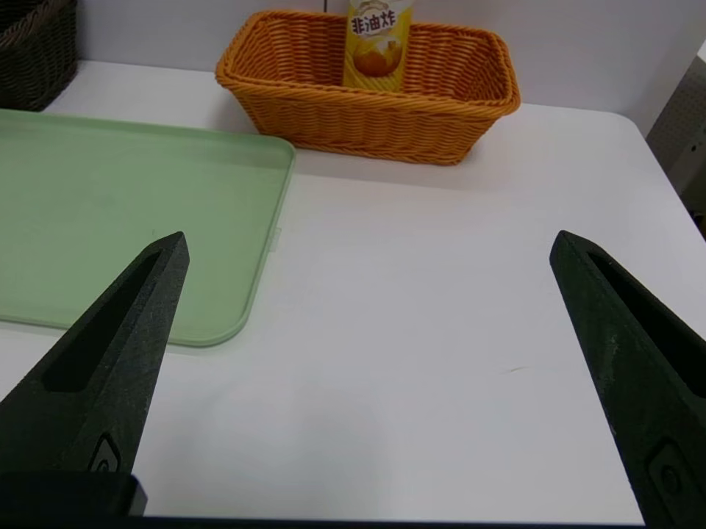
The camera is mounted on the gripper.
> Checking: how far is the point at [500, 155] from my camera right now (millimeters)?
546 mm
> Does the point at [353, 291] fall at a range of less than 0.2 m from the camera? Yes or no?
no
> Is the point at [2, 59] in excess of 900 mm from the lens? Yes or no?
no
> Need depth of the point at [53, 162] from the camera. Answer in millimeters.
475 mm
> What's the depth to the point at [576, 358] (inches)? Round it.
14 in
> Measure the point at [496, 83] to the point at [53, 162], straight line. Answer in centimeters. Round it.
47 cm
